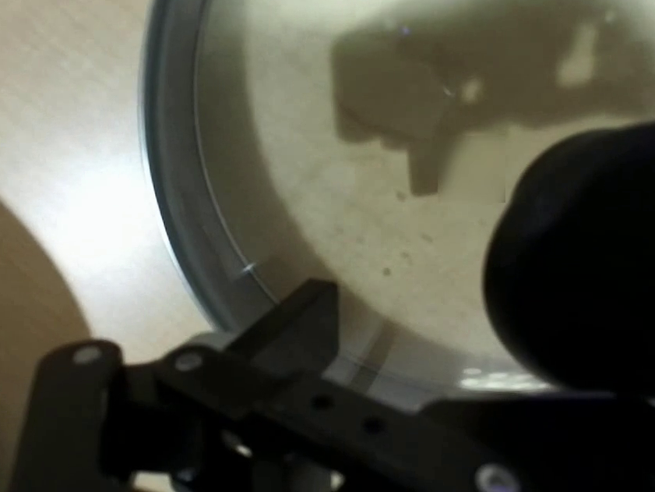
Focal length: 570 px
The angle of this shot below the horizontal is 61 degrees.
